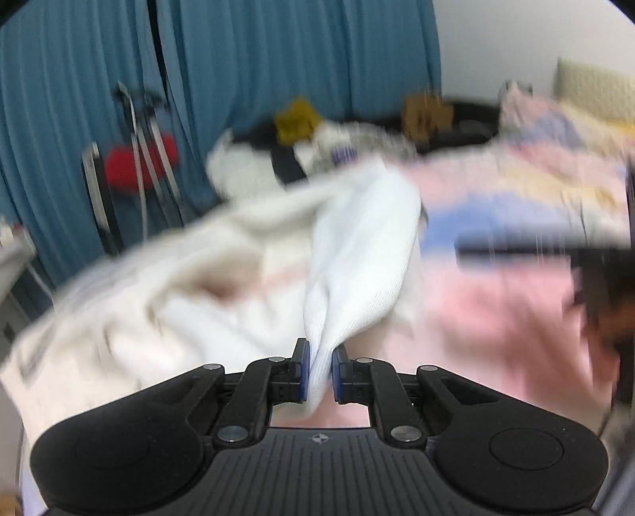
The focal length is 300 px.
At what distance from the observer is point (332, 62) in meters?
1.406

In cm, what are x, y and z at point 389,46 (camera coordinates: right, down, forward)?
(42.2, -141.5, 141.4)

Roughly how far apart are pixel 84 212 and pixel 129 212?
1.044 ft

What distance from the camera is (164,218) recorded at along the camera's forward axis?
146.2 cm

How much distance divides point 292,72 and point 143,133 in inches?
33.96

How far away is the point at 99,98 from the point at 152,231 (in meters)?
0.852

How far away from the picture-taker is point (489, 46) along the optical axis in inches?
44.49

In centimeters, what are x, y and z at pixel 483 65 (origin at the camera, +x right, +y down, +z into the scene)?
(96.9, -125.4, 125.9)

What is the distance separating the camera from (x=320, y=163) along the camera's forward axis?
119.8cm

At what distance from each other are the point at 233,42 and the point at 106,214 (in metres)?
1.080

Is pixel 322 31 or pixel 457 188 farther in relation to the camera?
pixel 322 31

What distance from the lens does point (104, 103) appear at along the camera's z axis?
1.060 m

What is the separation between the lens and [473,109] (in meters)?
1.359

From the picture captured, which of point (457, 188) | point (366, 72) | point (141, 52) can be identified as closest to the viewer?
point (457, 188)

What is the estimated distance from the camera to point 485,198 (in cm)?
56.6

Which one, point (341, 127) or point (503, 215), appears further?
point (341, 127)

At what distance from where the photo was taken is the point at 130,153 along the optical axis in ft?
3.773

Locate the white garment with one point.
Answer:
(356, 254)
